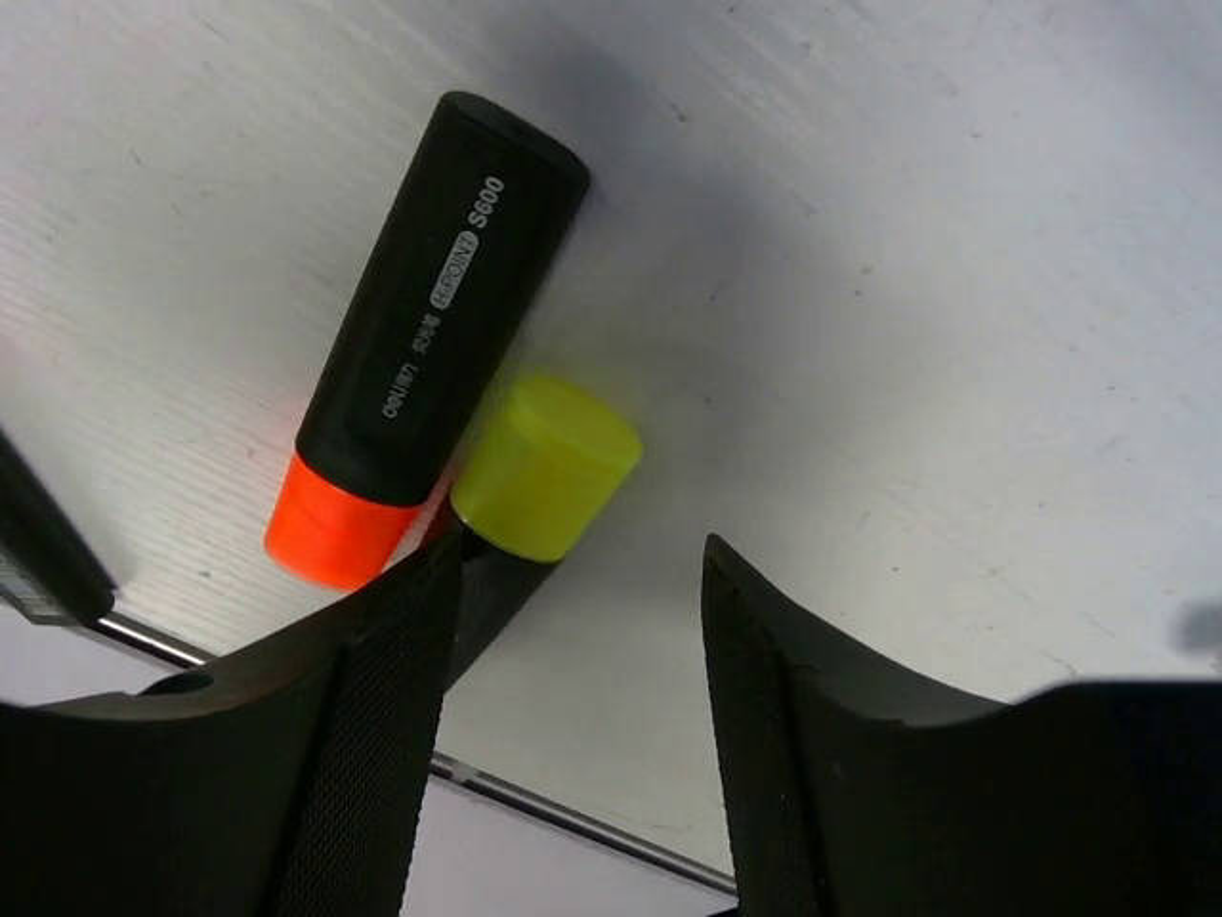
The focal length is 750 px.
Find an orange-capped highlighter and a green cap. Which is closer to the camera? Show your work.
Orange-capped highlighter: at (489, 195), depth ≈ 10.7 cm
Green cap: at (554, 453), depth ≈ 13.4 cm
Comparison: 10.7 < 13.4
Answer: orange-capped highlighter
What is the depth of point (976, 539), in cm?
15.5
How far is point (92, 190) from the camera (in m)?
0.125
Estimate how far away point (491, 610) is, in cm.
16.3
